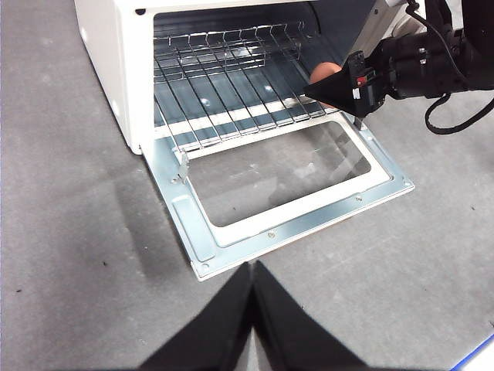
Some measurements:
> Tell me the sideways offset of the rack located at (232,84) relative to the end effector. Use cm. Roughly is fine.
Left: 3 centimeters.
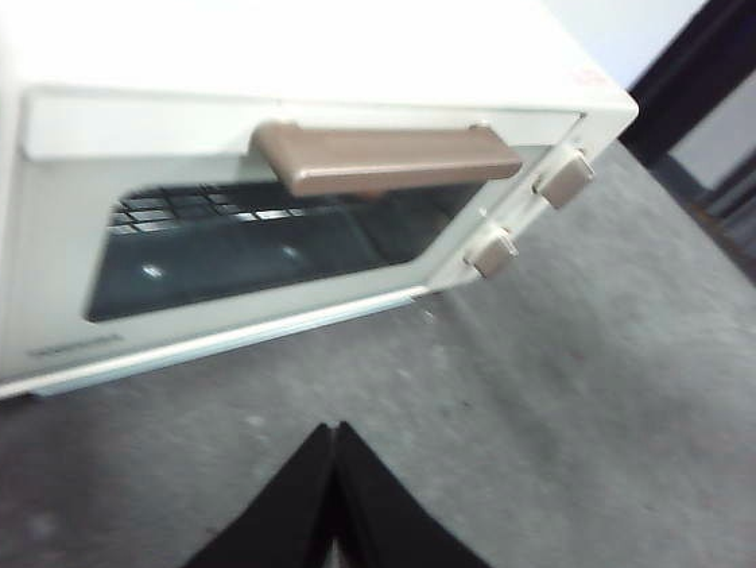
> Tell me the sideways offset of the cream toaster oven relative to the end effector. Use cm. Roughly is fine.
Left: 6 centimeters.
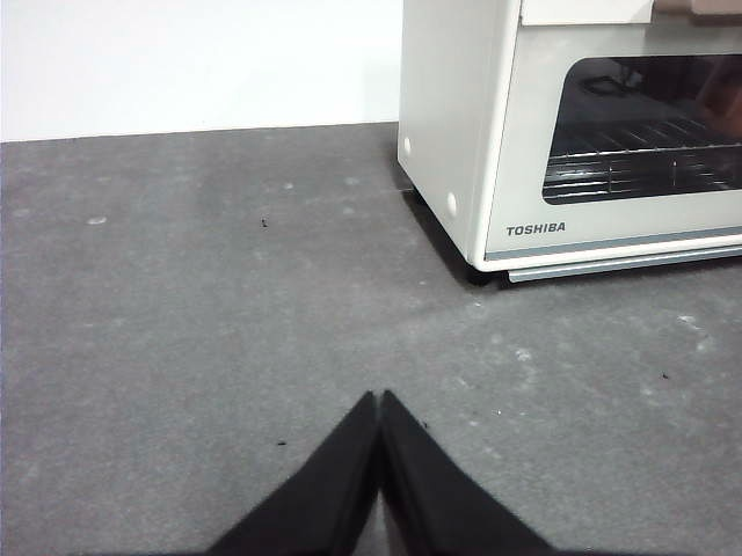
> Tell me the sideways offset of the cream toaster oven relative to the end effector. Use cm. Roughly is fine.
Right: 9 centimeters.
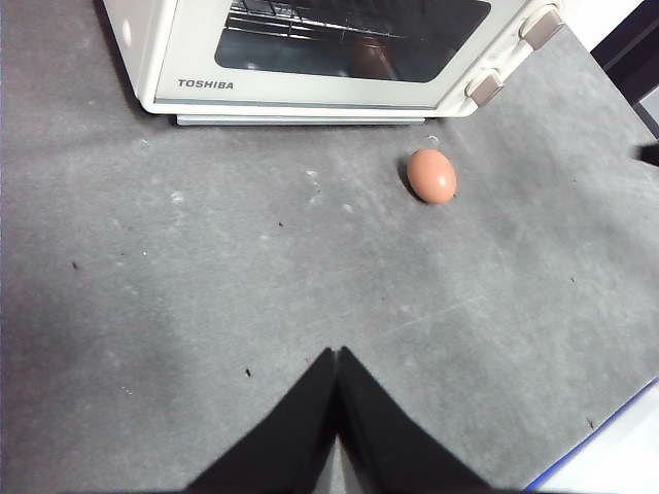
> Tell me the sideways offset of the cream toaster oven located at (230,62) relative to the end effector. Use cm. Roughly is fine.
Left: 8 centimeters.
